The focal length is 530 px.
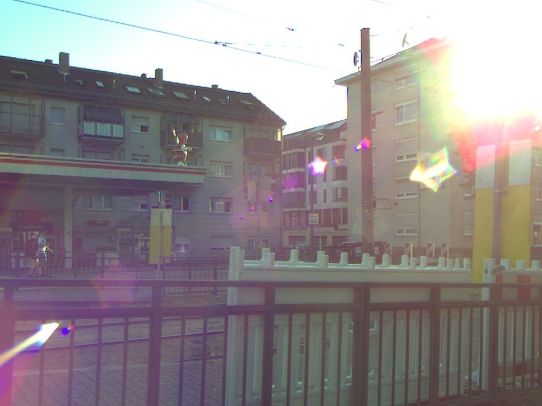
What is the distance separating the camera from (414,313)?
374 centimetres

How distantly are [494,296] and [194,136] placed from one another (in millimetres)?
38588

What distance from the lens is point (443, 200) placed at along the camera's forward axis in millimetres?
38374

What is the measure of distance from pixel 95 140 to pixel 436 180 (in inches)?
975

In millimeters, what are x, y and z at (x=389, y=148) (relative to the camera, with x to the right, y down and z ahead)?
(8987, -3959, 42209)

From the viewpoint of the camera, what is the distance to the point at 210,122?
4436 centimetres

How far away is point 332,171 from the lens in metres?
78.3

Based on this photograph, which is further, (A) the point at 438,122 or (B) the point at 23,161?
(A) the point at 438,122

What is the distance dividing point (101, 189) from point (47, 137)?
549 cm

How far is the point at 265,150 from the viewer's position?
151 feet

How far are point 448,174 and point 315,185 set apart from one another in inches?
1693

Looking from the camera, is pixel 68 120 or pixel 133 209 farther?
pixel 133 209

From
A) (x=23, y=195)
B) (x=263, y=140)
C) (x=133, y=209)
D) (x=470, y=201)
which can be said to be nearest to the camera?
(x=470, y=201)

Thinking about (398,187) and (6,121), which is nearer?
(6,121)

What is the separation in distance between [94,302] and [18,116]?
29.4m

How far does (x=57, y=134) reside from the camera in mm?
36664

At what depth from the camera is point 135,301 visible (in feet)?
36.5

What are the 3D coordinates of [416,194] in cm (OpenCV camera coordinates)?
(1052, -52, 4006)

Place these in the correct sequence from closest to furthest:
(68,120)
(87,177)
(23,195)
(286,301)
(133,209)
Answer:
1. (286,301)
2. (87,177)
3. (23,195)
4. (68,120)
5. (133,209)

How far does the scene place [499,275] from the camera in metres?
4.51

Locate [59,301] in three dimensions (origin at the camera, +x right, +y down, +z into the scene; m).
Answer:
(-4.37, 1.95, 10.35)

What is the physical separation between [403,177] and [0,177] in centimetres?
2830

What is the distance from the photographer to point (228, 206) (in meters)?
45.1
